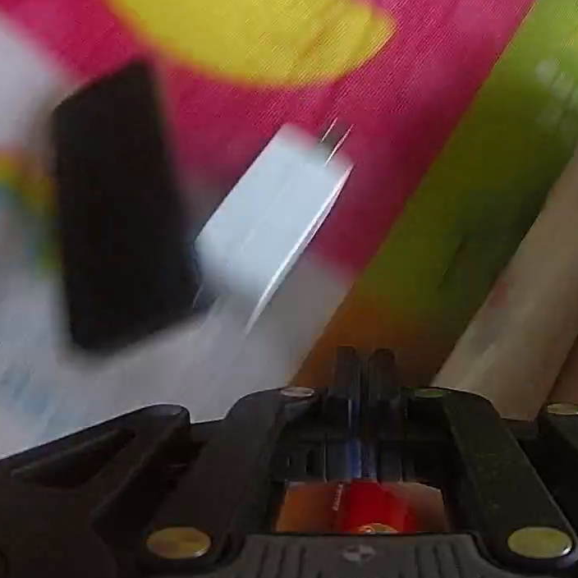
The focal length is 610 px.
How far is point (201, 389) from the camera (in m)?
0.16
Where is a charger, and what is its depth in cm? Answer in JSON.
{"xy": [277, 213], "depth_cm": 15.4}
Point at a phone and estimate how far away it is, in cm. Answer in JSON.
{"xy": [121, 205], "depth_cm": 15.8}
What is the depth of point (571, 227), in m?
0.18
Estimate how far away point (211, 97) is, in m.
0.19
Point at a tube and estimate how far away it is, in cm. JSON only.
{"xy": [548, 256], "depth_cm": 17.1}
